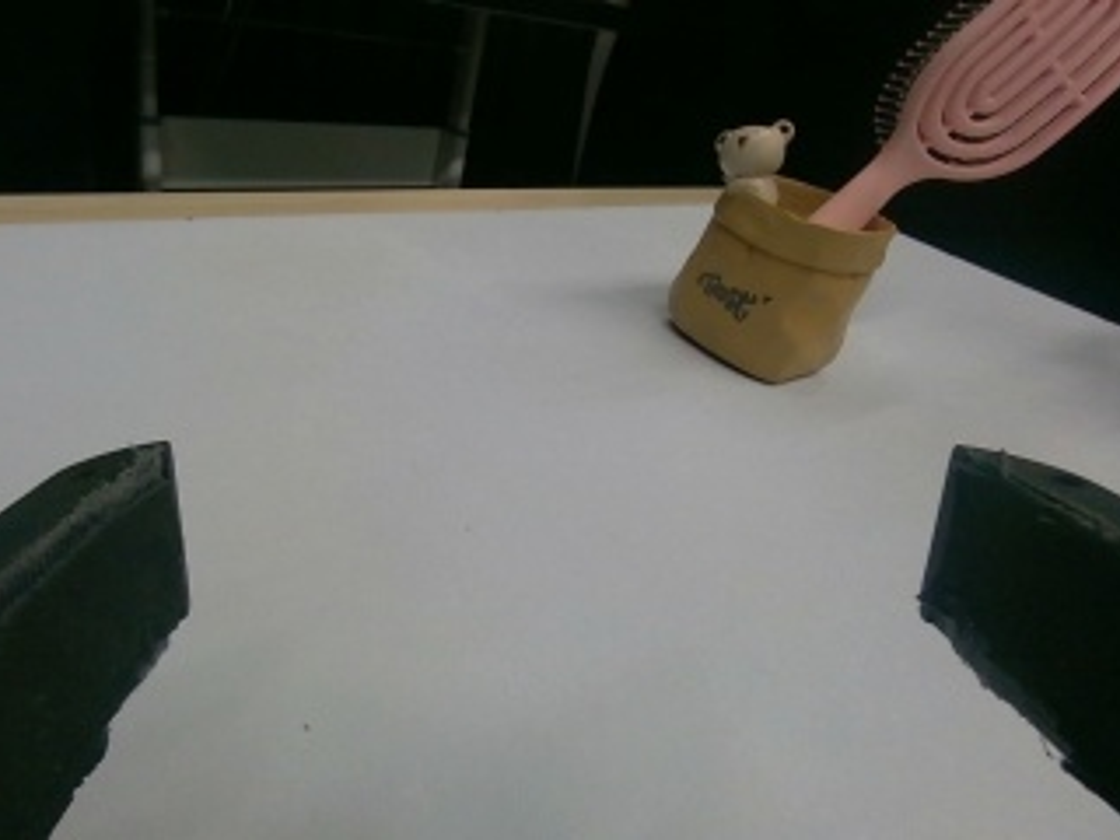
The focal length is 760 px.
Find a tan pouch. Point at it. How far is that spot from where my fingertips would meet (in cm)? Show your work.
Where the fingertips would meet: at (551, 470), depth ≈ 11.4 cm
Tan pouch: at (778, 271), depth ≈ 33.2 cm
Forward = object depth - fingertip depth = 33.2 - 11.4 = 21.8 cm
Right of the fingertips ≈ 11.8 cm
Down from the fingertips ≈ -7.3 cm
Total distance = sqrt(forward^2 + right^2 + down^2) = sqrt(21.8^2 + 11.8^2 + (-7.3)^2) = 25.8 cm
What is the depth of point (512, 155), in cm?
209.3
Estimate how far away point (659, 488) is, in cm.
27.2
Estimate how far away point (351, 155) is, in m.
1.827
